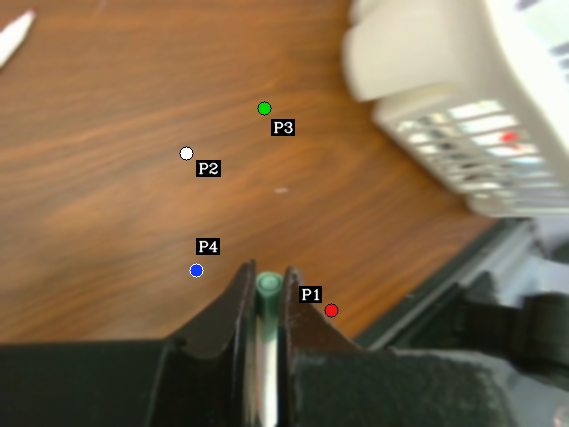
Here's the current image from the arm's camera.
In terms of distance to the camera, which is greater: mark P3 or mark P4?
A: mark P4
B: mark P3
B
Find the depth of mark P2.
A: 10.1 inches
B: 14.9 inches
A
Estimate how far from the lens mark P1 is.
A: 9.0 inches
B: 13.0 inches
B
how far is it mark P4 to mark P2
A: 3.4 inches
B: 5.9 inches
A
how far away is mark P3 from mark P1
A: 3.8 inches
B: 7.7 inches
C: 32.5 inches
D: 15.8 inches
B
